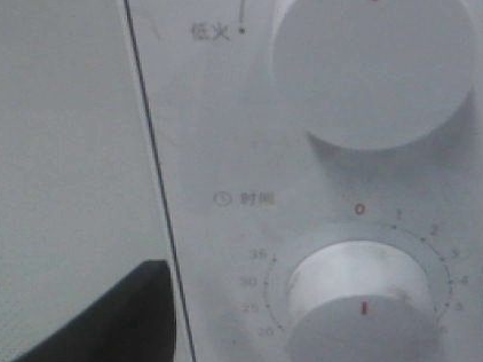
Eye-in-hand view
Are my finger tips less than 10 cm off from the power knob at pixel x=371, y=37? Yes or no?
Yes

